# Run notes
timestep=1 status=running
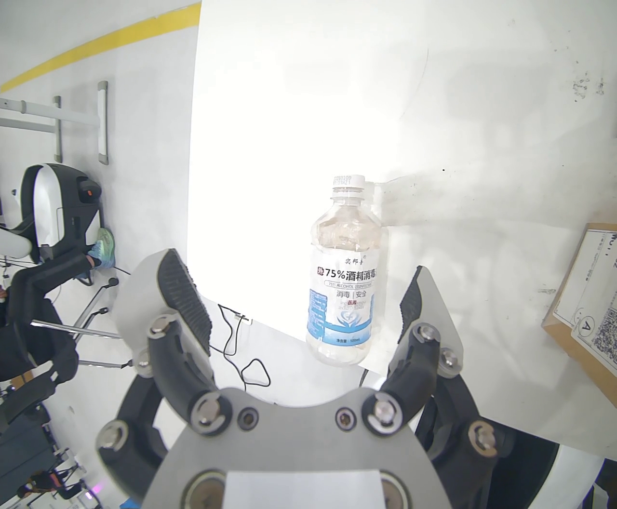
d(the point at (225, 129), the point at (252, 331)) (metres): 1.03
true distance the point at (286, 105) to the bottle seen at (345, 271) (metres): 0.20
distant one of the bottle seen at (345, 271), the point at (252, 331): point at (252, 331)
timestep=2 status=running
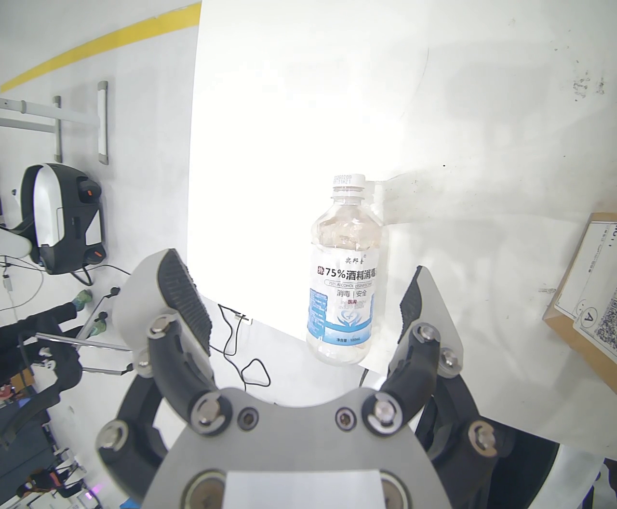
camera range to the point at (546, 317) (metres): 0.18
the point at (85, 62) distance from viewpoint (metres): 1.32
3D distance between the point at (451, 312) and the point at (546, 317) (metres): 0.07
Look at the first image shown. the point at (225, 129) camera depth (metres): 0.29
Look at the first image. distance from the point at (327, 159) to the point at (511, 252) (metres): 0.19
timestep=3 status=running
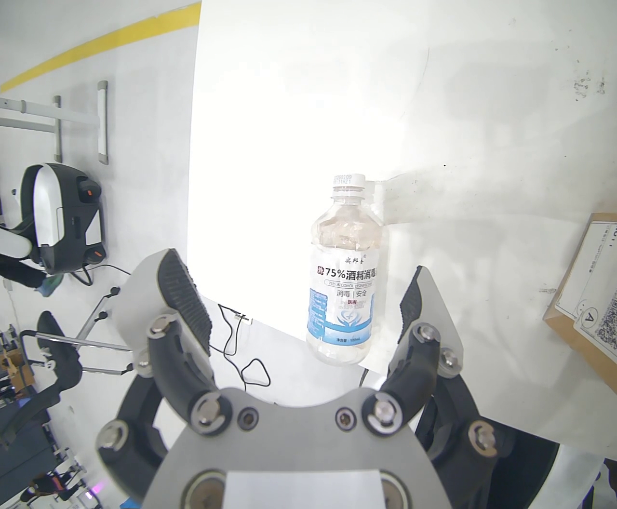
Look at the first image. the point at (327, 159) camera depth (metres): 0.25
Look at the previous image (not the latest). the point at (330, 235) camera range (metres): 0.20
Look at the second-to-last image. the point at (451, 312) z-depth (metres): 0.22
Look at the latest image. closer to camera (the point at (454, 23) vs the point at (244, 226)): point at (454, 23)
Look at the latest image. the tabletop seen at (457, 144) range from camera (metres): 0.20
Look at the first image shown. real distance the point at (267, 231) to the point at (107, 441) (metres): 0.25
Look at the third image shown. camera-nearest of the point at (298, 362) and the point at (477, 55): point at (477, 55)
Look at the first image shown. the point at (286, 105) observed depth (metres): 0.25
